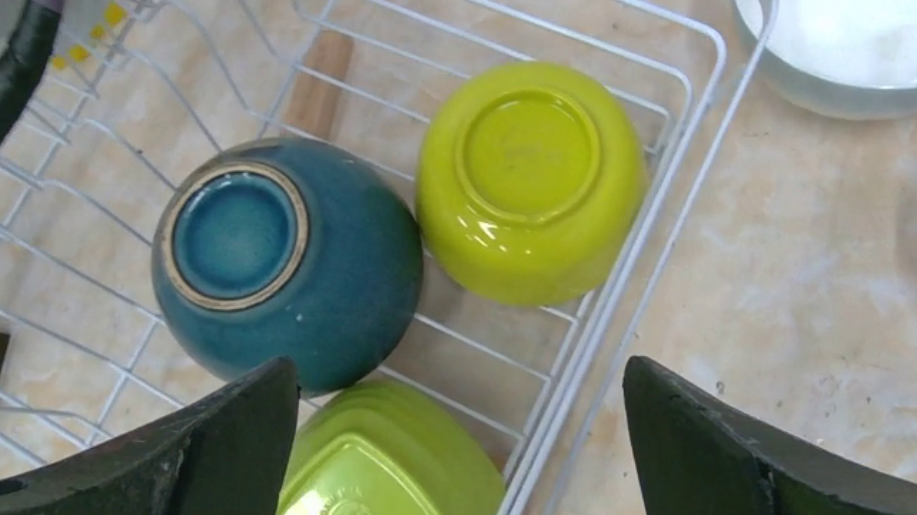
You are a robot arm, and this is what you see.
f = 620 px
Operator: If I push the white bowl at (907, 15) from its left side, will it move away from the centre or toward the centre of the photo? Return JSON.
Robot: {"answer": "away from the centre"}
Operator: If you stood opposite the camera facing the lens, which side is the teal bowl at (288, 238) on, right or left? Return JSON.
Robot: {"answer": "right"}
